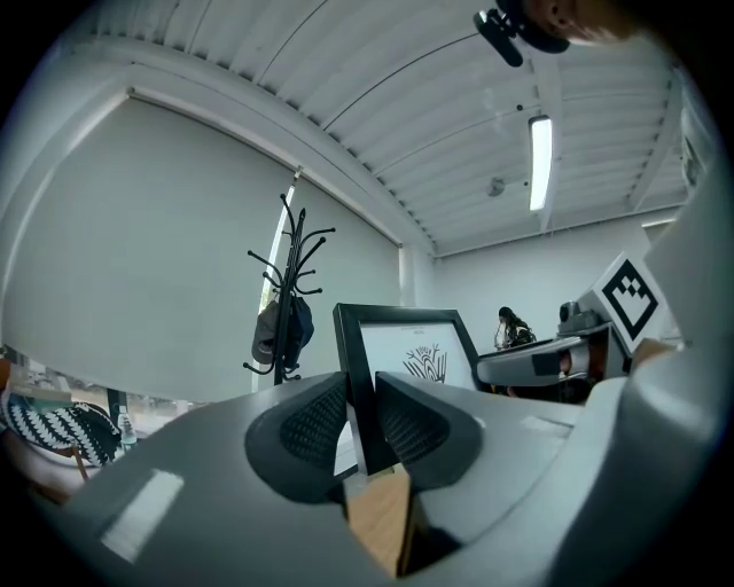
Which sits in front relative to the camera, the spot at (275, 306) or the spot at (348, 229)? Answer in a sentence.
Depth-wise, of the spot at (275, 306) and the spot at (348, 229), the nearer is the spot at (275, 306).
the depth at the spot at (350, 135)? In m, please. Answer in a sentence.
In camera coordinates, the spot at (350, 135) has a depth of 1.32 meters.
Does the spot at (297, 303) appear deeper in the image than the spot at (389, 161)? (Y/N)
N
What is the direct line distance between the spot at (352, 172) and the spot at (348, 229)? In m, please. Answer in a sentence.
The direct distance between the spot at (352, 172) and the spot at (348, 229) works out to 0.59 meters.
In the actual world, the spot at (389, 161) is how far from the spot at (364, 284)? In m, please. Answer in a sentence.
distance from the spot at (389, 161) to the spot at (364, 284) is roughly 1.36 meters
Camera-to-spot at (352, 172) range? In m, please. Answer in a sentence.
The distance between the lens and the spot at (352, 172) is 1.54 meters.
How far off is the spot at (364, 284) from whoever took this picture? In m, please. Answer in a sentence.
Measured from the camera, the spot at (364, 284) is 1.79 meters away.
